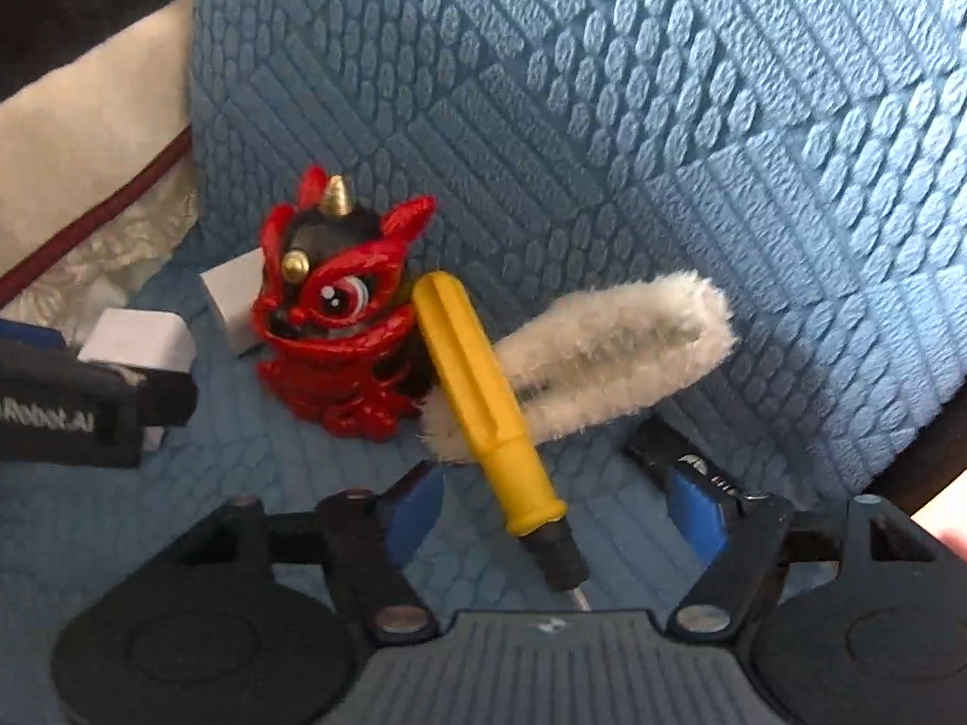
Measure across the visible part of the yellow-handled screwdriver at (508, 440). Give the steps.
Physical size ≈ 1.9 cm
Edge pixels: (474, 457), (528, 432)
Size in pixels = √((528 − 474)² + (457 − 432)²) = 60 px
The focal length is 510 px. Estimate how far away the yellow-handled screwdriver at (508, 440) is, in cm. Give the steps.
Depth = focal length × physical size / size in pixels = 510 × 1.9 / 60 = 16.1 cm
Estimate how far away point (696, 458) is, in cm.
19.5
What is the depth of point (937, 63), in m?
0.093
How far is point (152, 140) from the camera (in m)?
0.172
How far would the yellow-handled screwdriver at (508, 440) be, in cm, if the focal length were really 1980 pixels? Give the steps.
Depth = focal length × physical size / size in pixels = 1980 × 1.9 / 60 = 62.7 cm
